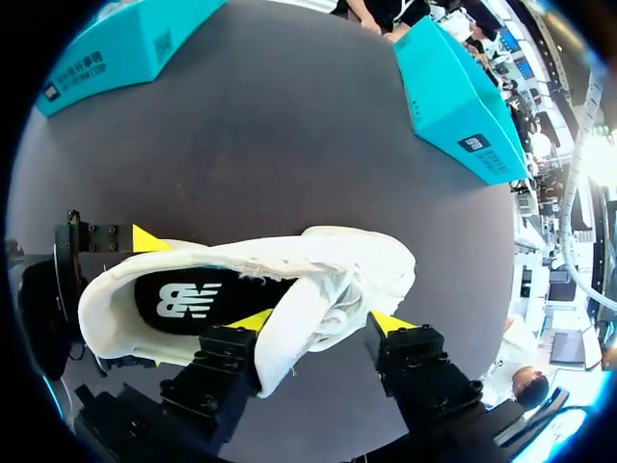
Given the spot at (464, 358) and the spot at (413, 76), return the one closer to the camera.
the spot at (413, 76)

Report the depth value at the spot at (282, 169).
0.203 m

If I'm looking through this camera, how far away is the spot at (434, 177)?
0.303 m

Does the spot at (281, 225) lie beyond 0.4 m of the camera?
no

So how far away from us is the spot at (286, 233) in this picture?
0.203 m

Find the depth of the spot at (305, 396).
0.200 m

Estimate the true distance between the spot at (282, 169) and the spot at (434, 177).
0.257 m

